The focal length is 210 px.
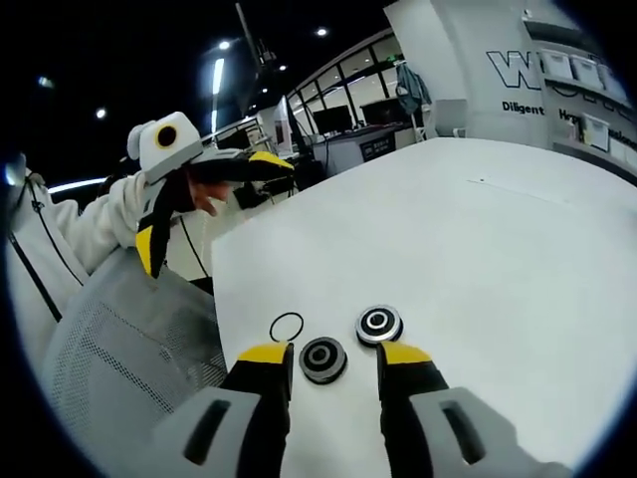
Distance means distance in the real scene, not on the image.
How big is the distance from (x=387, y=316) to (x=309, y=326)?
0.295 ft

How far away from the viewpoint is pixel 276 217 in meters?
0.557

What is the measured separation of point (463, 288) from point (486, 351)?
3.15 inches

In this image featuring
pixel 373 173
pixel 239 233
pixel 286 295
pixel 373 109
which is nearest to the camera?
pixel 286 295

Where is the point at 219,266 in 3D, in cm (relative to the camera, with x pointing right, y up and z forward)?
(-24.1, -4.7, 42.0)

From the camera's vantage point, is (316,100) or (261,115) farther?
(261,115)

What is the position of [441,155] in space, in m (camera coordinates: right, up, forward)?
(0.395, 0.314, 0.620)

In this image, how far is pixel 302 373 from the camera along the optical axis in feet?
0.567

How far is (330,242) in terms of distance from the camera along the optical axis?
0.358 m

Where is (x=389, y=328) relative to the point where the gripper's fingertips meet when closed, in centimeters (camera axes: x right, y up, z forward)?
(5.0, -1.2, 4.6)

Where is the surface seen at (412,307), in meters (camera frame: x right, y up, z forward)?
(0.087, -0.064, 0.200)

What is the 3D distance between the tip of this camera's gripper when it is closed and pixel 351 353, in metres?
0.069

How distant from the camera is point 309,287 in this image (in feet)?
0.918

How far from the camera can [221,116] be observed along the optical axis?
156.20 inches

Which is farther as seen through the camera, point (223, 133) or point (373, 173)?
point (223, 133)

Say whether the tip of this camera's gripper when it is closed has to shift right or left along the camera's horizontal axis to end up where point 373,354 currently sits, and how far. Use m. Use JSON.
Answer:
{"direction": "right", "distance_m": 0.037}

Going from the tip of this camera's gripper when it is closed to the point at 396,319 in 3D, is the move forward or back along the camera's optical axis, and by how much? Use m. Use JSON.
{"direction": "forward", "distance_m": 0.051}

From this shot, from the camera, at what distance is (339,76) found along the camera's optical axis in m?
3.180

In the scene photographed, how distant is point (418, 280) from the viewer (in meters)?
0.227

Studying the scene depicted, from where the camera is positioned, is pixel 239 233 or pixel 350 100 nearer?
pixel 239 233

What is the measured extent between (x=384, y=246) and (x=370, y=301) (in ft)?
0.340

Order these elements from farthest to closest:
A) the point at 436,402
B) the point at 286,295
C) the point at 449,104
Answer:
the point at 449,104 > the point at 286,295 > the point at 436,402

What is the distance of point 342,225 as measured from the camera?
1.303ft

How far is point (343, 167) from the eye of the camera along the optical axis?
7.482ft

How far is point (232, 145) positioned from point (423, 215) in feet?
11.939

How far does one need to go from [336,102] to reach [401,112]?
2295mm

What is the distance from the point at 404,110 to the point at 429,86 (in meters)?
0.442
